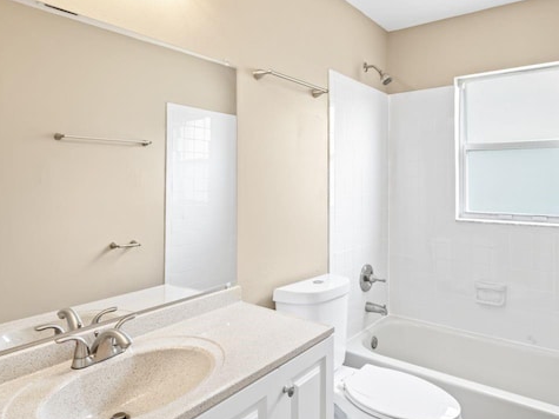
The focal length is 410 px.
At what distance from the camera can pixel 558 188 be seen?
98.4 inches

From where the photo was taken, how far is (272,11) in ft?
6.56

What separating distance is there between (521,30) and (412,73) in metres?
0.74

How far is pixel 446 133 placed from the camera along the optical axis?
9.29 ft

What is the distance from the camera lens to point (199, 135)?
1.66 metres

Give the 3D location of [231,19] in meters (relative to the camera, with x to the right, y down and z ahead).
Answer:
(-0.21, -0.84, 1.78)

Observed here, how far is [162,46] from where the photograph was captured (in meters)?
1.51

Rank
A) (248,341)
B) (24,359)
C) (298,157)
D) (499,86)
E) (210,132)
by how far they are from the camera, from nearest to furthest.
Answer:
(24,359)
(248,341)
(210,132)
(298,157)
(499,86)

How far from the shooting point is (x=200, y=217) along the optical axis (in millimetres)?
1687

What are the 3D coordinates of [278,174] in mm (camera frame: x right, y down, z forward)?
(-4, -178, 2071)

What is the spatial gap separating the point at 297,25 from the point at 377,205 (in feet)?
4.57

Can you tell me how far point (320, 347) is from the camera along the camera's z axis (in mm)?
1434

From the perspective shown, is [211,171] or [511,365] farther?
[511,365]

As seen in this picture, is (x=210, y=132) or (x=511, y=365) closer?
(x=210, y=132)

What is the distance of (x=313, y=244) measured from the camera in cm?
234

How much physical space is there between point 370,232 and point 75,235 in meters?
2.03

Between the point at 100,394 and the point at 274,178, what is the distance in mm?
1194

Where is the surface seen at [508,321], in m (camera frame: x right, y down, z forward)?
(1.50, 0.73, 2.64)

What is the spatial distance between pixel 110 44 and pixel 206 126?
0.47m

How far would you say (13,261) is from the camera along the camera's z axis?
3.86ft

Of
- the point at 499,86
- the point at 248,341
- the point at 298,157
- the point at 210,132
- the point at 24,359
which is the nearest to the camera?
the point at 24,359

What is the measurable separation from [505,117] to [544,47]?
46 centimetres

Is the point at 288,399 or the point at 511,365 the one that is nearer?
the point at 288,399
